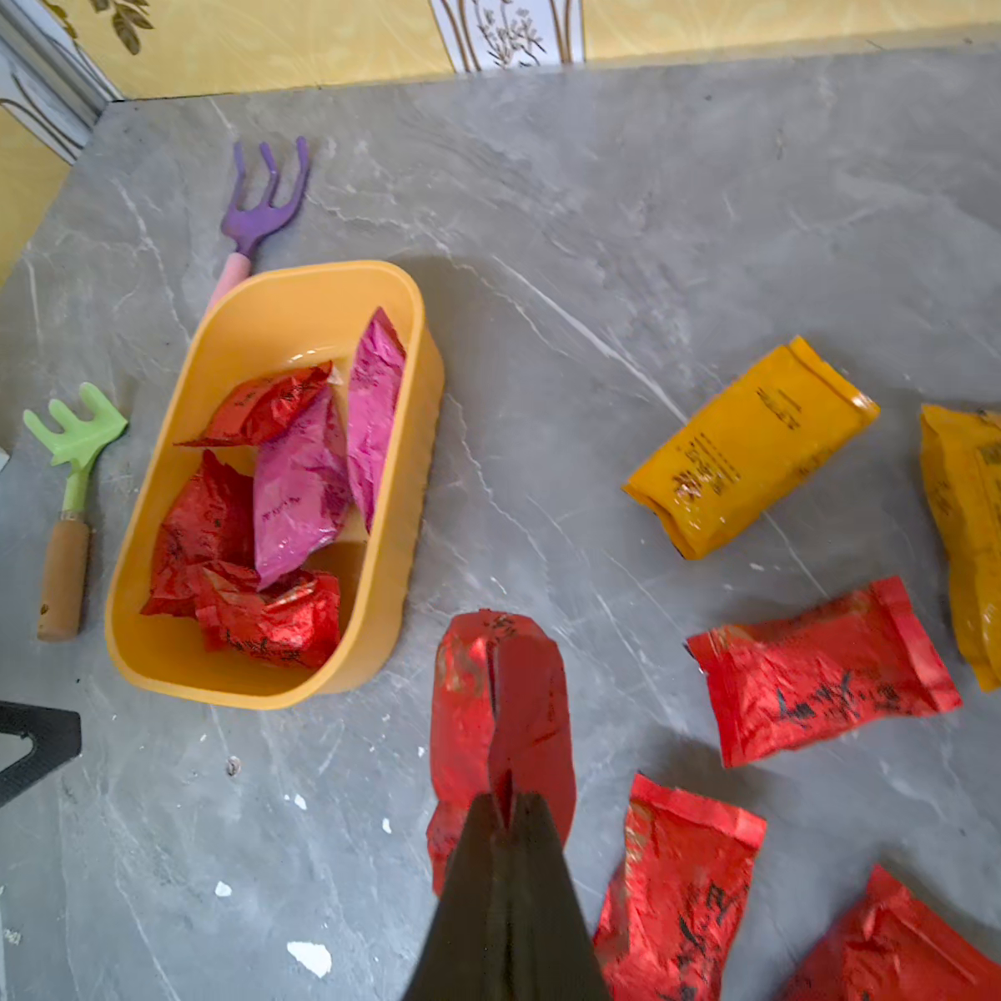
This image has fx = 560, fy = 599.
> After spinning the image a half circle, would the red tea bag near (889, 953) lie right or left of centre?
Left.
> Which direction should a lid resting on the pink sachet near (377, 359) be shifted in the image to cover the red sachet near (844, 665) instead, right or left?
Right.
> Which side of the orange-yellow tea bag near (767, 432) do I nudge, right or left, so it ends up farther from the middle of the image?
Left.
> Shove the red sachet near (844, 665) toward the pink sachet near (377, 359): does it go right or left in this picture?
Left.
